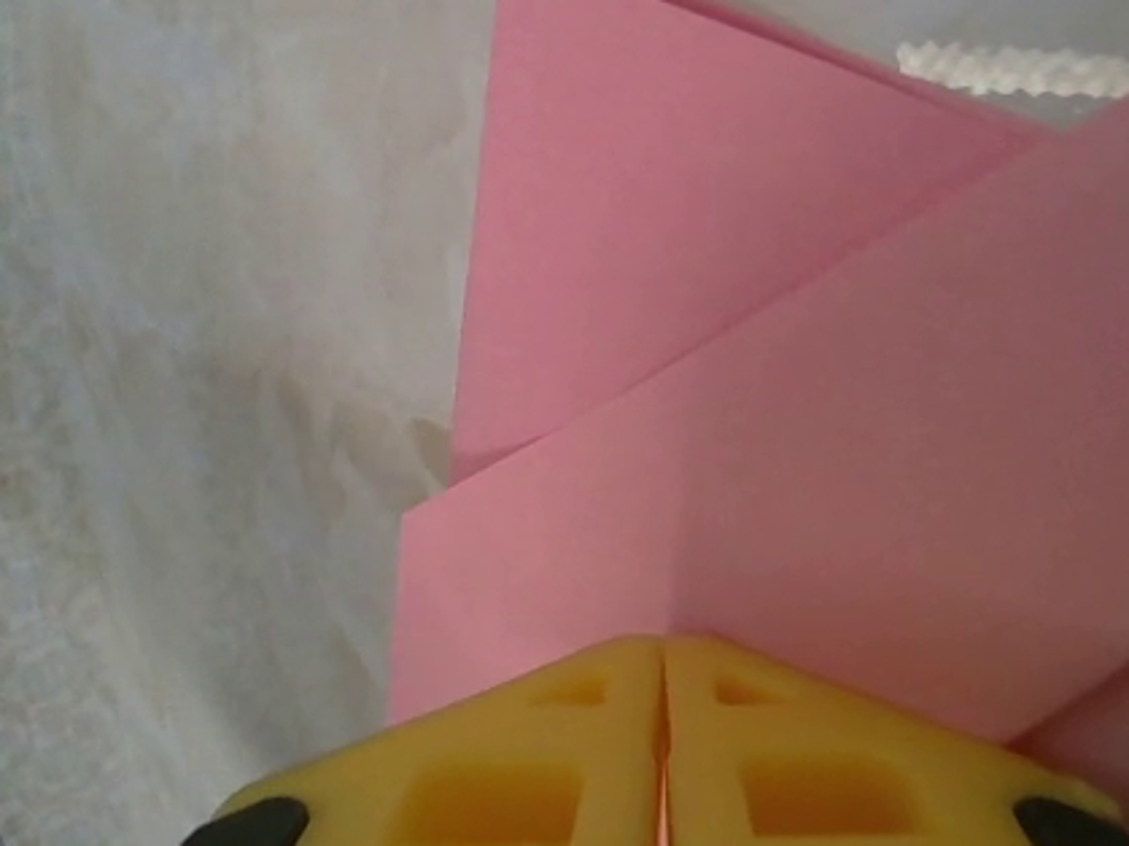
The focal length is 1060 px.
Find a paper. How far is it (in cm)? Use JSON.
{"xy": [990, 456], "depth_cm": 6.9}
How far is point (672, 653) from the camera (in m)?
0.084
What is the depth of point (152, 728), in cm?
22.7
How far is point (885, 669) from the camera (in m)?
0.078
